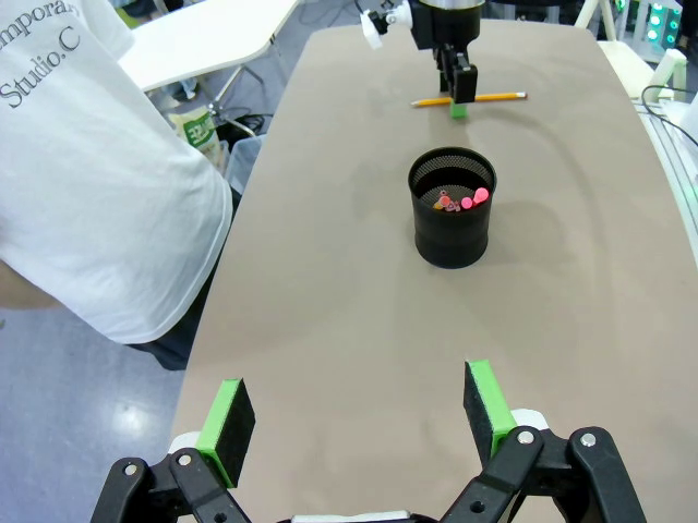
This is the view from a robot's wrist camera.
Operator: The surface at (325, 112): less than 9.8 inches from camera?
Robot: no
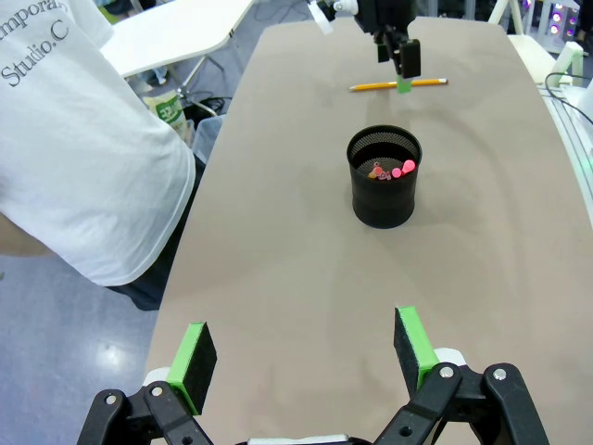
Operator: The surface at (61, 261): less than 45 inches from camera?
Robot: no
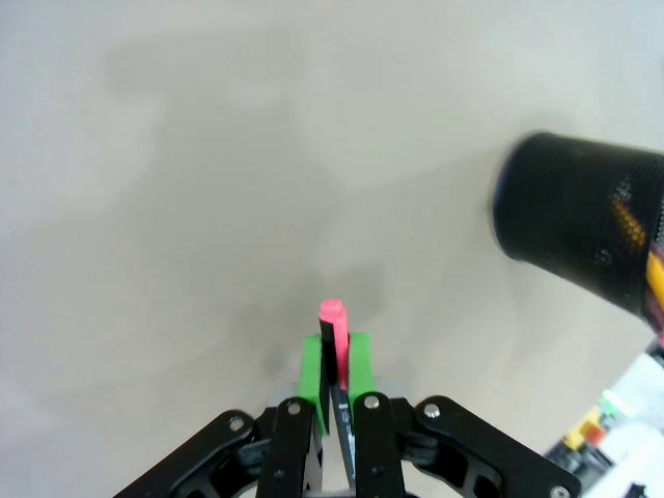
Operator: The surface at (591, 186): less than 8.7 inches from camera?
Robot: yes
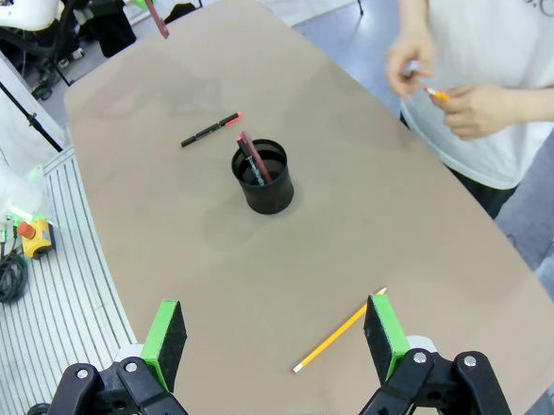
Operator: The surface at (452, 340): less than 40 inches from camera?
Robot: yes
